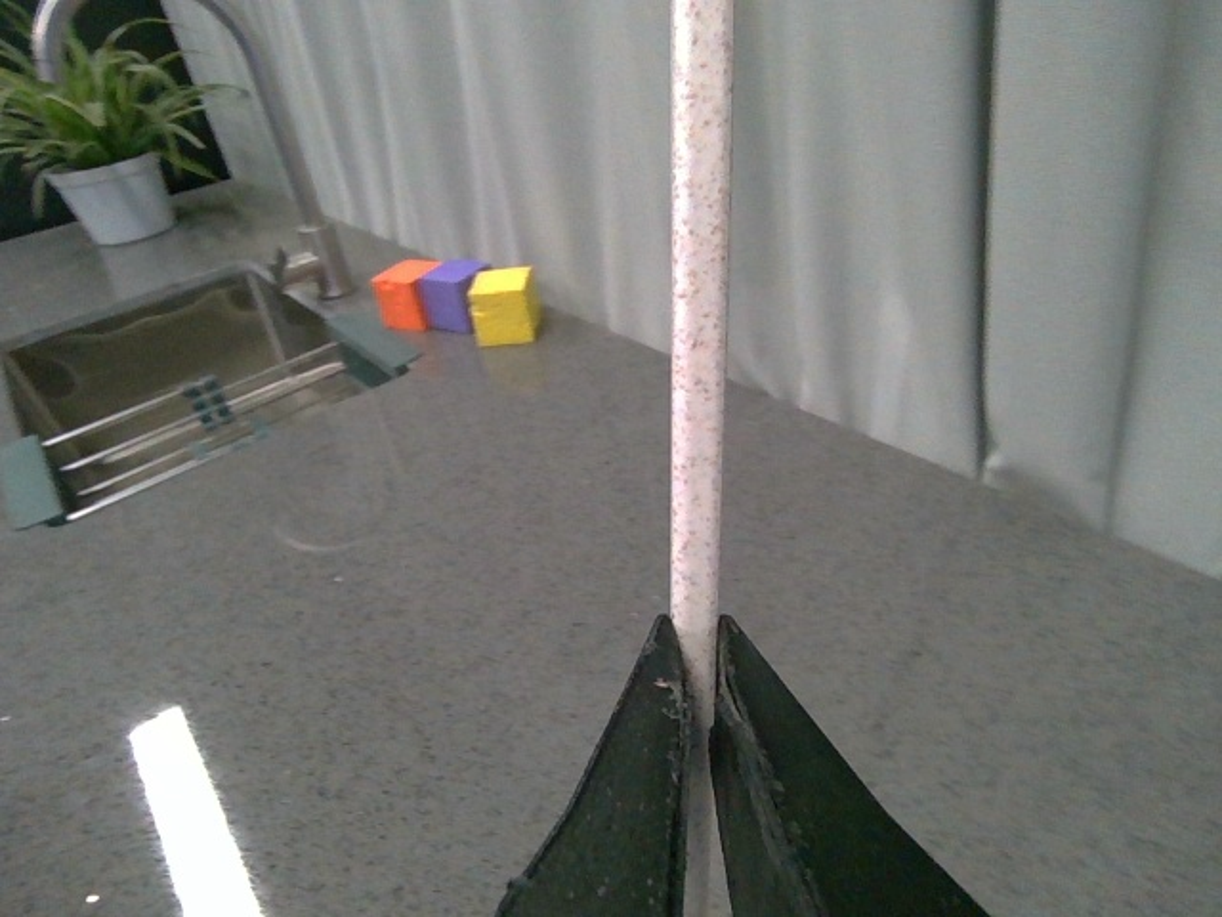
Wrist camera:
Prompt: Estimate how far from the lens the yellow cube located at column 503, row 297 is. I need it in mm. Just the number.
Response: 804

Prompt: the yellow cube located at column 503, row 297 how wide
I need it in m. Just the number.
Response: 0.074

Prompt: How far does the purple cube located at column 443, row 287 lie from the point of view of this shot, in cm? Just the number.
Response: 85.3

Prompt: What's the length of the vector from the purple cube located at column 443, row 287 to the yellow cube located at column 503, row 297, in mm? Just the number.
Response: 91

